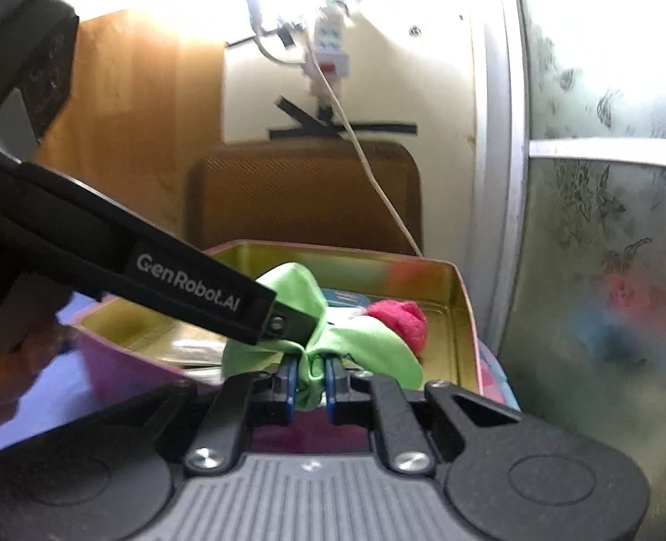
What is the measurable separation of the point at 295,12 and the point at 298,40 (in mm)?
55

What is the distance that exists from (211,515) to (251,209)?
503 mm

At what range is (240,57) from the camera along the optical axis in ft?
1.559

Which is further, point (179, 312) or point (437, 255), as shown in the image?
point (437, 255)

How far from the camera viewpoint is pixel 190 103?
495 mm

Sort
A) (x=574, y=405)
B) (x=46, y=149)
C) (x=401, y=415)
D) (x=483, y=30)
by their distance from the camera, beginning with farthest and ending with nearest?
1. (x=46, y=149)
2. (x=483, y=30)
3. (x=574, y=405)
4. (x=401, y=415)

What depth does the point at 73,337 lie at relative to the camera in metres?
0.208

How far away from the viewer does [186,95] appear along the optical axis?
491 mm

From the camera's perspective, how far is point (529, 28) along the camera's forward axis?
0.352 metres

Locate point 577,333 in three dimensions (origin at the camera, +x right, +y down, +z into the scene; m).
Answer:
(0.279, 0.069, 0.317)

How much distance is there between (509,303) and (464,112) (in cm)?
31.3

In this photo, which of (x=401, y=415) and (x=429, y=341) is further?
(x=429, y=341)

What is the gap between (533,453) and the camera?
5.2cm

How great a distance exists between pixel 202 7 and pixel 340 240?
1.588 ft

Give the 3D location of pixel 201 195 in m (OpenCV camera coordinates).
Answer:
(-0.209, -0.121, 0.516)

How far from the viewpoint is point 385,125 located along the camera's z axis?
0.506 meters

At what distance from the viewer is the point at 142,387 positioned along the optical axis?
0.189 metres

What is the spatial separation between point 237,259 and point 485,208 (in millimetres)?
388

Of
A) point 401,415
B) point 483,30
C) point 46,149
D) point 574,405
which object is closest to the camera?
point 401,415

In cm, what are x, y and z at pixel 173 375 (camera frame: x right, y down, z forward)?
(-8.8, 5.8, 17.2)

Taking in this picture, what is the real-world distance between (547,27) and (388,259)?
0.400 meters

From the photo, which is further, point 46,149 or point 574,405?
point 46,149

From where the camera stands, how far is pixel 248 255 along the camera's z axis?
490 millimetres
